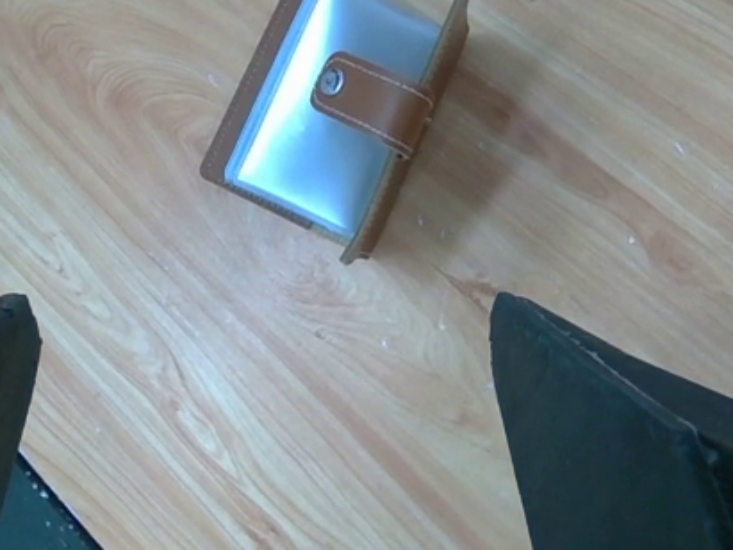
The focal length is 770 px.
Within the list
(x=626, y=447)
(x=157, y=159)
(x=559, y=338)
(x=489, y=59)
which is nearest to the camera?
(x=626, y=447)

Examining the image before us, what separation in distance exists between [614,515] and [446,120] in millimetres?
247

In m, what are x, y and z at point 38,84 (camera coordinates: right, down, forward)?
(-0.166, -0.096, 0.364)

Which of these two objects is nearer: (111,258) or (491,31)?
(491,31)

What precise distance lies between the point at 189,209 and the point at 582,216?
0.170 metres

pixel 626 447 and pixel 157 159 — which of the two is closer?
pixel 626 447

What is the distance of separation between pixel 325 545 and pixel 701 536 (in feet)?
0.889

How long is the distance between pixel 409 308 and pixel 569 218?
0.074m

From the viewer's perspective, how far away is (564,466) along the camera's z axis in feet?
0.388

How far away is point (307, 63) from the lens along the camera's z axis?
1.010ft

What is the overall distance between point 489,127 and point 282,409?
0.150 metres

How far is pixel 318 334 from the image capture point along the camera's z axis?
0.337 meters

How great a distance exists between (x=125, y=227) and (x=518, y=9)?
0.201 meters

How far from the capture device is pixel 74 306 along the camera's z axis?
0.357 meters

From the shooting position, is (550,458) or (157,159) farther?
(157,159)

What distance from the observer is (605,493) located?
0.345 ft

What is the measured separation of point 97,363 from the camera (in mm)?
354

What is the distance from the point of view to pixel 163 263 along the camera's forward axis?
350 mm

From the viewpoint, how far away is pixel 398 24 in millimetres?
306

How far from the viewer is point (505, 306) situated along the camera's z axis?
5.77 inches

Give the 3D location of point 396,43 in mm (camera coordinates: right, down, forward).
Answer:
(12, -92, 305)

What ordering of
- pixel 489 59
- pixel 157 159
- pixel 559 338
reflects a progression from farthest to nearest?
pixel 157 159 → pixel 489 59 → pixel 559 338

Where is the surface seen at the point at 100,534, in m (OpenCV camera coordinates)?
(-0.124, 0.121, 0.351)
